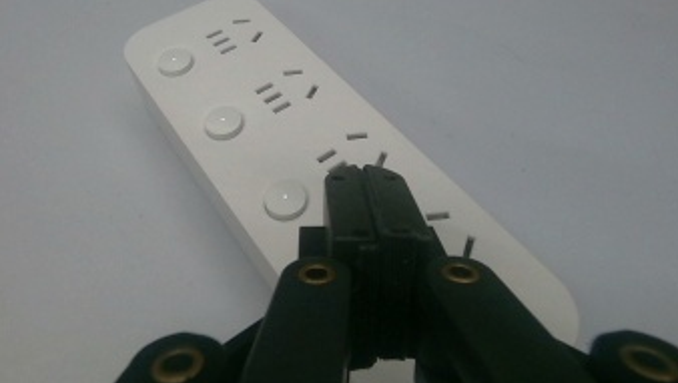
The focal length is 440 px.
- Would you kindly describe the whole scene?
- A white power strip with round buttons and slotted sockets lies diagonally on a plain, pale grey surface. A dark gripper with brass-coloured rings at its joints reaches in from the bottom and hides part of the strip.
- What's the distance to the power strip located at <289, 125> from the camera position in centimetres? Reply in plain English.
- Around 16.7 cm.
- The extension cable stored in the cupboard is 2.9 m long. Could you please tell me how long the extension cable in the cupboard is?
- The extension cable in the cupboard is 2.9 m long.
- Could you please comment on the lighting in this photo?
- The lighting is rather dim and soft, with no harsh shadows.
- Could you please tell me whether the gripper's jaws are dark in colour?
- Yes, the gripper's jaws are dark.
- What is the distance between the camera and the point at <25, 91> in centimetres? Reply in plain English.
- It's about 21.3 cm away.
